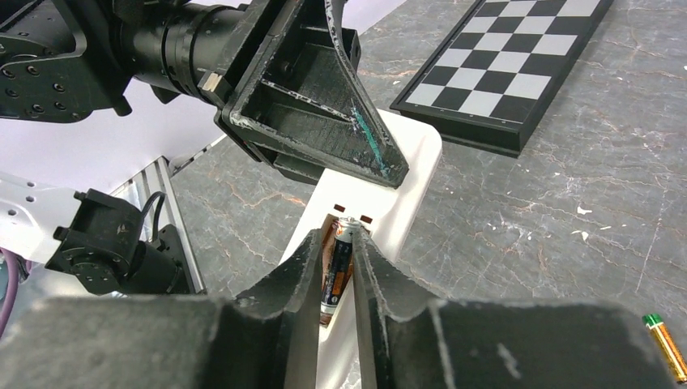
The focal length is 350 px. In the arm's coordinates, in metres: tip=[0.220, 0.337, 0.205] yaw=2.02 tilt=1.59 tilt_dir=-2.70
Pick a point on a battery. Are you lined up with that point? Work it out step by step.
Battery: at (336, 271)
Spot straight below the gripper: (340, 238)
Gap right in the image ≈ -0.004 m
Gap up in the image ≈ -0.011 m
Image right, in the arm's axes = (cos(yaw), sin(yaw)) = (cos(2.02), sin(2.02)) = (-0.434, 0.901)
Image up, in the arm's axes = (-sin(yaw), cos(yaw)) = (-0.901, -0.434)
Move = gap right × image right + gap up × image up = -0.004 × (-0.434, 0.901) + (-0.011) × (-0.901, -0.434) = (0.012, 0.001) m
Goal = tip + move = (0.220, 0.337) + (0.012, 0.001) = (0.232, 0.338) m
Distance to move = √(0.012² + 0.001²) = 0.012 m
Lined up (within 0.02 m)? 0.012 < 0.02, so yes
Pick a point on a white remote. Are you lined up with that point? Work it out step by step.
White remote: at (409, 182)
Spot straight below the gripper: (340, 238)
Gap right in the image ≈ 0.033 m
Gap up in the image ≈ 0.024 m
Image right, in the arm's axes = (cos(yaw), sin(yaw)) = (cos(2.02), sin(2.02)) = (-0.434, 0.901)
Image up, in the arm's axes = (-sin(yaw), cos(yaw)) = (-0.901, -0.434)
Move = gap right × image right + gap up × image up = 0.033 × (-0.434, 0.901) + 0.024 × (-0.901, -0.434) = (-0.036, 0.019) m
Goal = tip + move = (0.220, 0.337) + (-0.036, 0.019) = (0.184, 0.356) m
Distance to move = √((-0.036)² + 0.019²) = 0.041 m
Lined up (within 0.02 m)? 0.041 ≥ 0.02, so no
